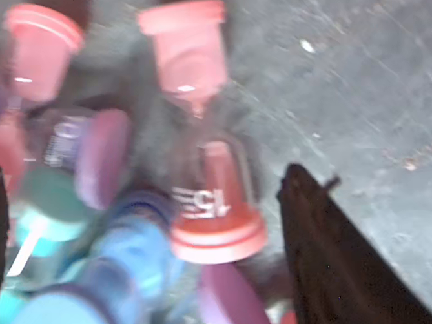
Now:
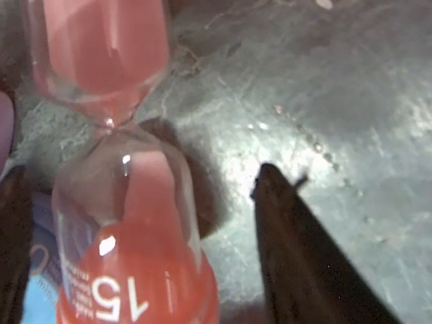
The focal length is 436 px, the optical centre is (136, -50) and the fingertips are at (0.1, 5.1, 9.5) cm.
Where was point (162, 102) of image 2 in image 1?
[223, 116]
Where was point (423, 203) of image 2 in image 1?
[379, 163]
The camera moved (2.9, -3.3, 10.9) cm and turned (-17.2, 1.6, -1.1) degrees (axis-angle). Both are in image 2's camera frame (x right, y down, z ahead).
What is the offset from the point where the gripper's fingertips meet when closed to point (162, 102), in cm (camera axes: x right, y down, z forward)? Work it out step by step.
In image 1: (223, 116)
Lens distortion: small
Corrected for the turn = (223, 116) rotated by (17.2, -1.6, 1.1) degrees = (203, -21)
Parallax in y = -21 − 102 = -123 px
Pixels from centre = -21 − (-50) = 29 px
Depth = (focal length × move down − pixels from centre × move ahead) ÷ parallax = (436 × (-3.3) − 29 × 10.9) ÷ (-123) = (-1438.8 − 316.1) ÷ (-123) = -1754.9 ÷ (-123) = 14.3 cm
Right of the camera ≈ 0.8 cm
Down from the camera ≈ 4.7 cm
From the fingertips = (right, down, depth) − fingertips = (0.8, 4.7, 14.3) − (0.1, 5.1, 9.5) = (0.7, -0.4, 4.8) cm
Would closing now pinch that exact spot? no
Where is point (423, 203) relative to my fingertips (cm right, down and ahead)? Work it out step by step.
In image 1: (379, 163)
Lens distortion: small
Corrected for the turn = (379, 163) rotated by (17.2, -1.6, 1.1) degrees = (340, 20)
Parallax in y = 20 − 203 = -183 px
Pixels from centre = 20 − (-50) = 70 px
Depth = (focal length × move down − pixels from centre × move ahead) ÷ parallax = (436 × (-3.3) − 70 × 10.9) ÷ (-183) = (-1438.8 − 763) ÷ (-183) = -2201.8 ÷ (-183) = 12.0 cm
Right of the camera ≈ 7.9 cm
Down from the camera ≈ 6.5 cm
From the fingertips = (right, down, depth) − fingertips = (7.9, 6.5, 12.0) − (0.1, 5.1, 9.5) = (7.8, 1.4, 2.5) cm
Would closing now pinch that exact spot? no
